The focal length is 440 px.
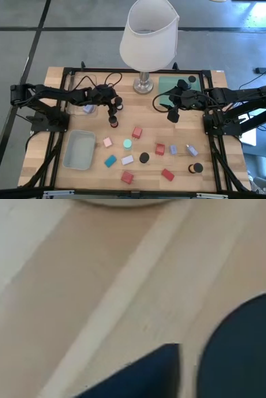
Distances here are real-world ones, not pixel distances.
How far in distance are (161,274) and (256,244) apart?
52 millimetres

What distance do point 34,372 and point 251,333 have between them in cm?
14.3

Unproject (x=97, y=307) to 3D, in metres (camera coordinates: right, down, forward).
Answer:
(-0.016, 0.004, 0.225)

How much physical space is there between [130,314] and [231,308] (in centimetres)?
4.9

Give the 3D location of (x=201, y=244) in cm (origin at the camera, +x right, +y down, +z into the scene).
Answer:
(3.6, -2.8, 23.1)

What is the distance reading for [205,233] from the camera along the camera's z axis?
0.767ft

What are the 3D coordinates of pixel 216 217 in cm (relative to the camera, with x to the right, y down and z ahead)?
(4.5, -4.4, 23.7)

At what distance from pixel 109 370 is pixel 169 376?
0.114 meters

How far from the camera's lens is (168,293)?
22.1cm

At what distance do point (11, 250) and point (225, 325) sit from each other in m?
0.182

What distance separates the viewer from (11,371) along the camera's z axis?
8.61 inches

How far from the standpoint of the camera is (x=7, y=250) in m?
0.254

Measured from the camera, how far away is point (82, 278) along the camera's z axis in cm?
23.5

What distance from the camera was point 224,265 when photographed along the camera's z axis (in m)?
0.222

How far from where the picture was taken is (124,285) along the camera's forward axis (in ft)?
0.749

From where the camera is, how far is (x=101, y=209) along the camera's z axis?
0.837 feet

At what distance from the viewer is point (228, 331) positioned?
0.093 meters
